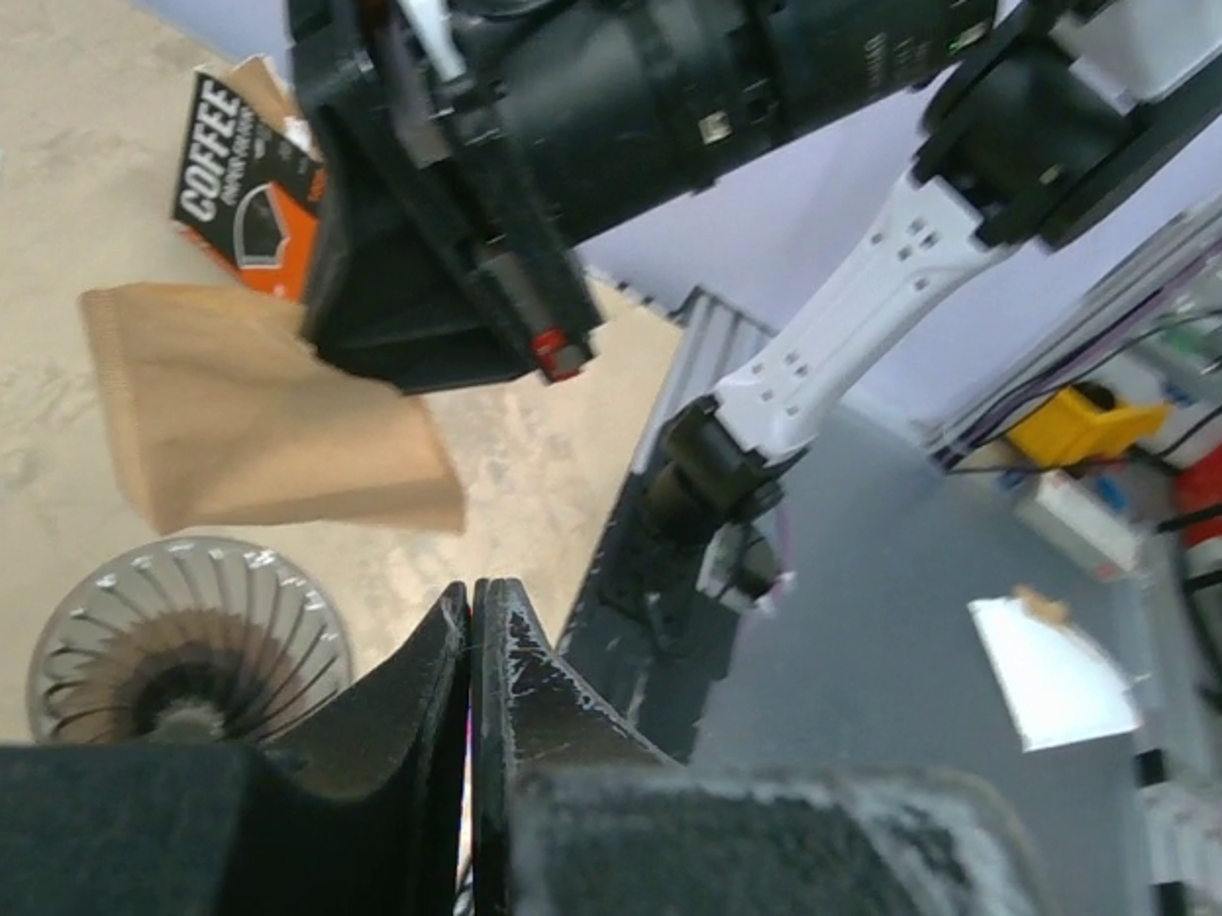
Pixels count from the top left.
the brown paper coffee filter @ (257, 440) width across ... 9.1 centimetres
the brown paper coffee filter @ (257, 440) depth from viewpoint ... 25.1 centimetres
